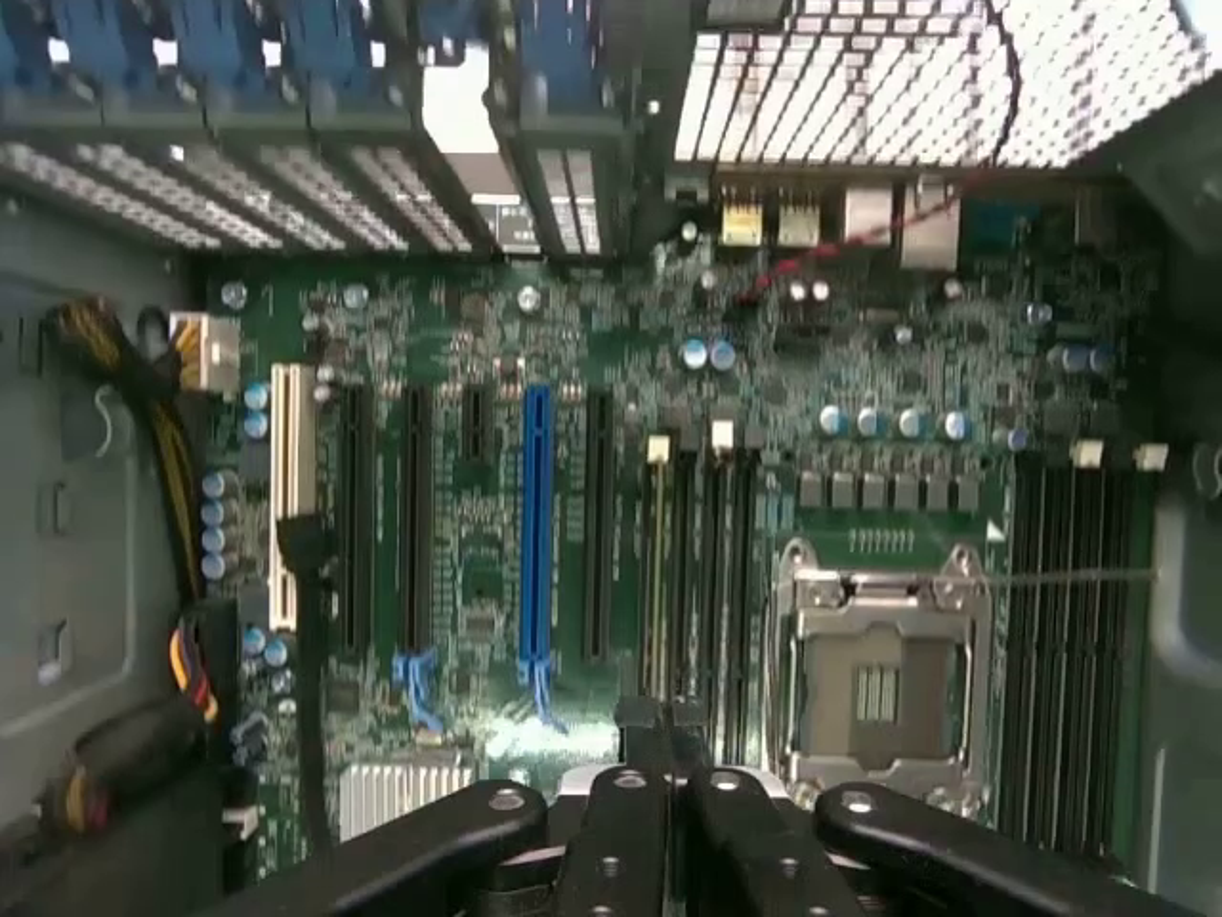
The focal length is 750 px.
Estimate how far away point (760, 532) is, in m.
0.254
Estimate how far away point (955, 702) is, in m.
0.253
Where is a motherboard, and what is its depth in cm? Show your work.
Pixel: (669, 478)
Edges: (205, 569), (1021, 534)
Span in the image = √((1021 − 205)² + (569 − 534)²) = 817 px
Physical span ≈ 27.5 cm
Distance = focal length × physical span ÷ span in the image = 750 × 27.5 ÷ 817 = 25.2 cm
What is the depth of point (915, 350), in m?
0.251
